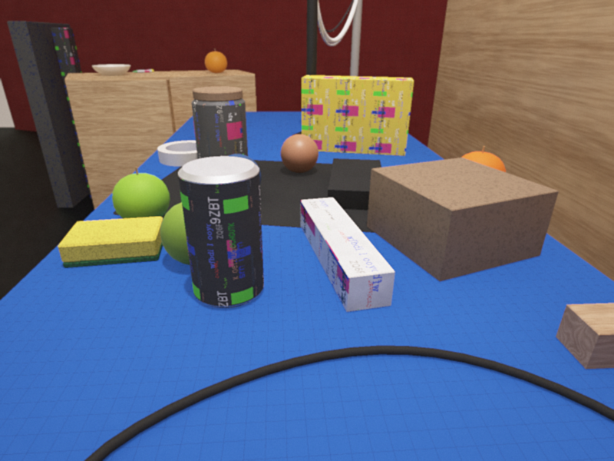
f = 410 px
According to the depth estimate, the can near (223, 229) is 12.8 inches from the camera.
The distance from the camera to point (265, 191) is 25.0 inches.
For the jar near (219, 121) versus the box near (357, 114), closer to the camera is the jar.
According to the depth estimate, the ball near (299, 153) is 26.9 inches from the camera.
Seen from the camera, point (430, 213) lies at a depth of 15.8 inches.
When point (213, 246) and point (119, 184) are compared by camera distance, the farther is point (119, 184).
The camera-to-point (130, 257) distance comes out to 16.9 inches.
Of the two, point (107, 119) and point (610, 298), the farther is point (107, 119).
